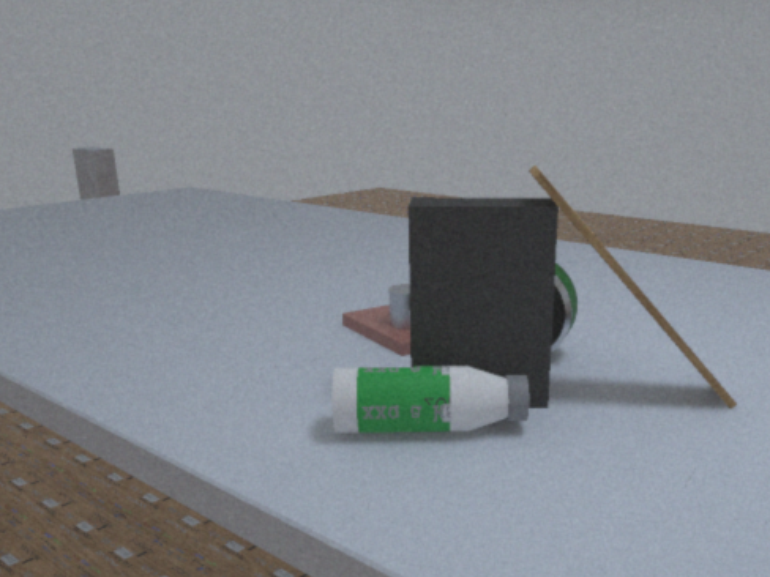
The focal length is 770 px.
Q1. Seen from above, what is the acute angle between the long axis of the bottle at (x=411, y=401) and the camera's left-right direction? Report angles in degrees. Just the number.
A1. 2

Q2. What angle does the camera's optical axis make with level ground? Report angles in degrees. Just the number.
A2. 15

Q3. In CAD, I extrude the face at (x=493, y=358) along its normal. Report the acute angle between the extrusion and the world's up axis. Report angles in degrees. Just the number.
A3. 90

